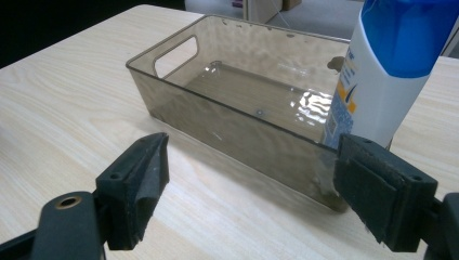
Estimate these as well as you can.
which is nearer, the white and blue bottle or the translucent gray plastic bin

white and blue bottle

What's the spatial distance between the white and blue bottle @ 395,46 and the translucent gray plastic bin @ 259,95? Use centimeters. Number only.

21.6

